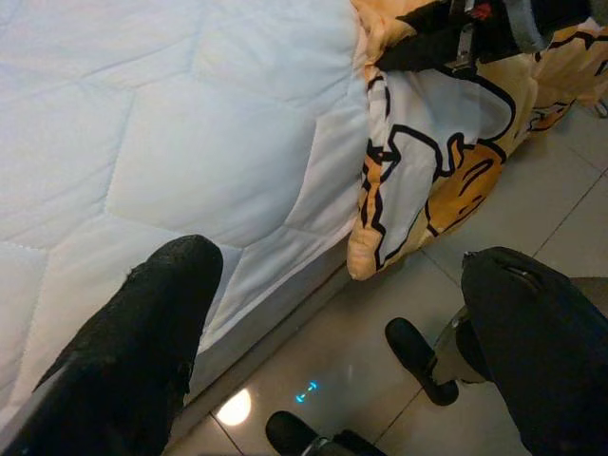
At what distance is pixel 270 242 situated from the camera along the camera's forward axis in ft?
0.91

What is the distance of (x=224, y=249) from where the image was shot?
0.25 meters

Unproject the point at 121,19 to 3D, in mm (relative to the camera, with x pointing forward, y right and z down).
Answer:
(264, -126, -142)

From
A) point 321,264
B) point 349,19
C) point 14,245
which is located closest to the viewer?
point 14,245

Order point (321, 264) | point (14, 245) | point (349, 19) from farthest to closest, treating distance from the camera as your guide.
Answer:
point (321, 264) → point (349, 19) → point (14, 245)

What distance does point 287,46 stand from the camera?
273 mm

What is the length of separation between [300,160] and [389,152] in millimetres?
72

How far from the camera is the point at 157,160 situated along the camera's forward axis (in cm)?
23.5

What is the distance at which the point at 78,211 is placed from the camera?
21.9cm

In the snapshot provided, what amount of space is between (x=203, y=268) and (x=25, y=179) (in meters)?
0.19

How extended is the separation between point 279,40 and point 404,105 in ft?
0.33

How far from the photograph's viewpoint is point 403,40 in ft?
0.89

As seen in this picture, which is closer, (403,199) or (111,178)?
(111,178)

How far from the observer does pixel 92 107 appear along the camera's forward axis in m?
0.24

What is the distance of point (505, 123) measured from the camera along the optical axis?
36.3cm

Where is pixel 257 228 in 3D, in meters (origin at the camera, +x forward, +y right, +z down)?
(0.265, -0.033, 0.000)

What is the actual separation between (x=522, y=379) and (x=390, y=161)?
0.775 ft

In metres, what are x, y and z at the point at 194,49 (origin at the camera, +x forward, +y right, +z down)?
(0.261, -0.075, -0.120)

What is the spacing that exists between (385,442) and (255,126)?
0.67 m

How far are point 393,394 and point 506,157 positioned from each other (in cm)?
51.7

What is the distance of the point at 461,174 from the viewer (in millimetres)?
402

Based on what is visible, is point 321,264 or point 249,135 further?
point 321,264

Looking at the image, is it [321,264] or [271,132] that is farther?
[321,264]
